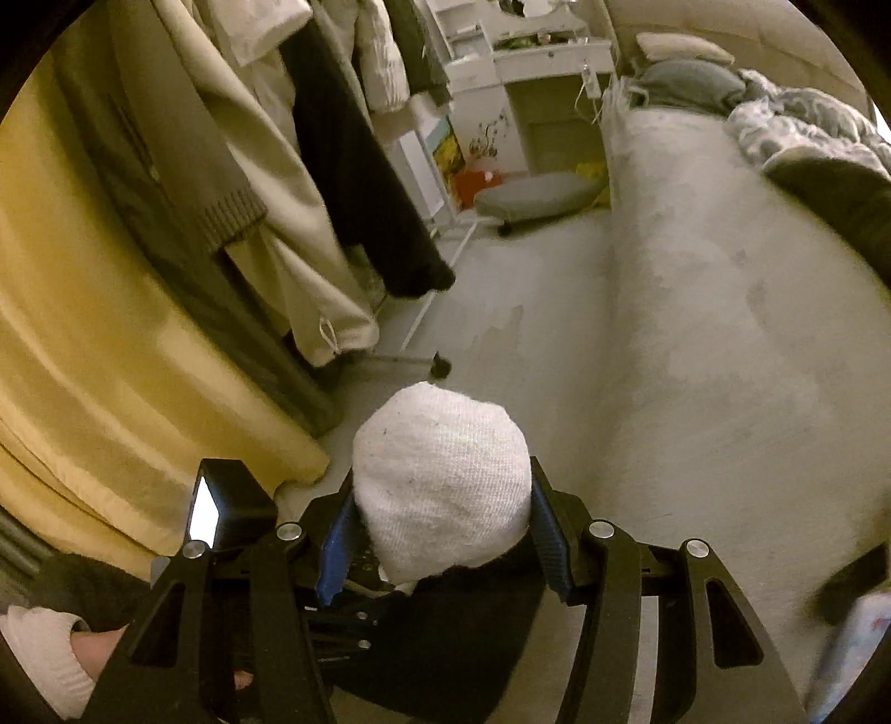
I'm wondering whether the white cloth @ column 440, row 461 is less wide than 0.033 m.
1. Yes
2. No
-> 2. No
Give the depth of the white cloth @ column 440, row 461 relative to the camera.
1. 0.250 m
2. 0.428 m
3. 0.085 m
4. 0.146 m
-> 3. 0.085 m
